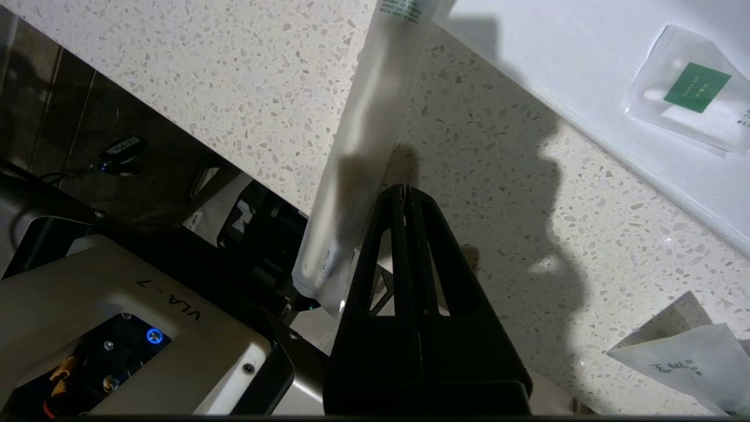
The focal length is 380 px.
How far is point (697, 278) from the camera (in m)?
0.208
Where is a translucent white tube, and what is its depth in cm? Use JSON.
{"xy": [402, 18], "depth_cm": 17.4}
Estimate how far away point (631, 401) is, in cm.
24.2
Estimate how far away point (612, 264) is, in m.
0.214
